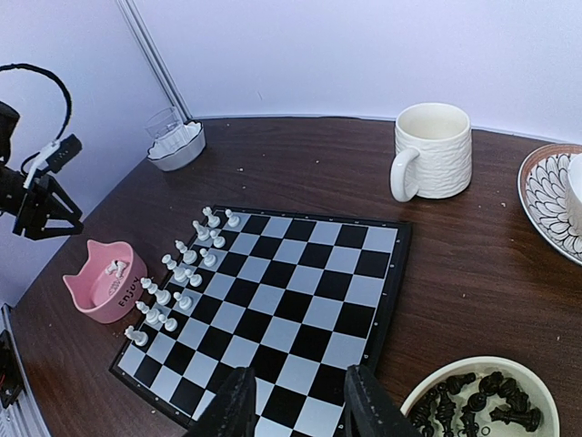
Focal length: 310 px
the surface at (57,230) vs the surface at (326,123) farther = The surface at (326,123)
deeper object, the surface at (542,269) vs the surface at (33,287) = The surface at (33,287)
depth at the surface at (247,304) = 0.311 m
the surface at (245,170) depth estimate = 0.523 m
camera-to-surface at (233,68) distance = 0.641 m
